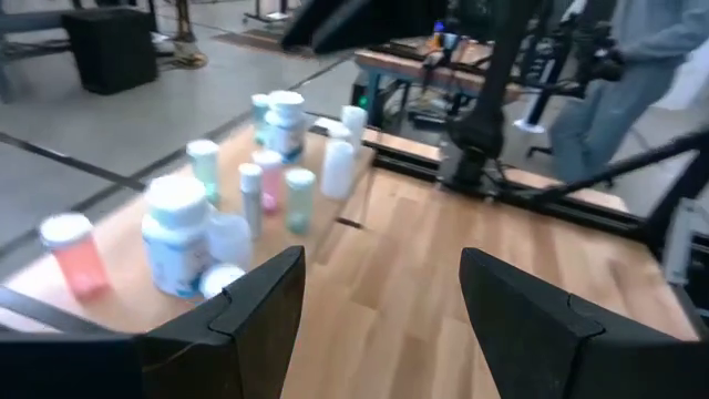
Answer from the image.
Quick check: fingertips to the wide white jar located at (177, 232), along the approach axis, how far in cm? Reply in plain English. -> 12.7 centimeters or so.
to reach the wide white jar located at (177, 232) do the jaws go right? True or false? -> False.
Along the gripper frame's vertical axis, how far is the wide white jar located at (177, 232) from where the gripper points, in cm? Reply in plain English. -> You'd move 4.8 centimeters down.
